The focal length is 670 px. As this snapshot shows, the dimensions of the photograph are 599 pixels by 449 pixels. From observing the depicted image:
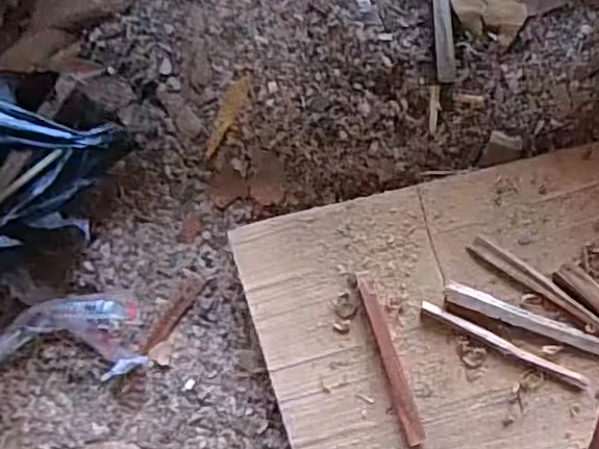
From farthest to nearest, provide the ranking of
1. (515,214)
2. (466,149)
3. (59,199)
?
(59,199), (466,149), (515,214)

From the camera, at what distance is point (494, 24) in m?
0.394

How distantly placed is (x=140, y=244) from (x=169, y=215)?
0.030 meters

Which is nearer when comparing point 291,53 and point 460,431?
point 460,431

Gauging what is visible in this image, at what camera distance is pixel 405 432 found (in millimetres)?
397

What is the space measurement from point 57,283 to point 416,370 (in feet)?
0.856

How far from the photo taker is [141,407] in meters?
0.498

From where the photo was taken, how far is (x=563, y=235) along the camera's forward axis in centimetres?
36.3

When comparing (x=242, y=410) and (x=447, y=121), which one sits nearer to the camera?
(x=447, y=121)

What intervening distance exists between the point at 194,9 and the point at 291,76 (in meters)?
0.084

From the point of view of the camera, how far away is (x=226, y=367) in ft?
1.534

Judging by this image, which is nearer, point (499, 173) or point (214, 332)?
point (499, 173)

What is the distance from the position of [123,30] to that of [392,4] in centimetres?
19.1

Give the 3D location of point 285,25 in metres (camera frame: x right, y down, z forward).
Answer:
(-0.005, -0.128, 0.443)

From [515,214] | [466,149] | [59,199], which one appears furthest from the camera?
[59,199]

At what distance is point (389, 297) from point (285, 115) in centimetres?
13.8

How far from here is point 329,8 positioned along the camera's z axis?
16.96 inches

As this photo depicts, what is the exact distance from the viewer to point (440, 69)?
0.405m

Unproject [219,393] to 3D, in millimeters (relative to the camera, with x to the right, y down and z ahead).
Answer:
(-49, 113, 472)

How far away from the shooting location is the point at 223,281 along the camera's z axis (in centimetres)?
46.4

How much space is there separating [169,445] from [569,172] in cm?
32.9

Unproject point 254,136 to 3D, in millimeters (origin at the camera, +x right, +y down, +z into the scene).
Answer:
(-26, -58, 457)

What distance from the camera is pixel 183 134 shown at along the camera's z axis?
47.8 centimetres
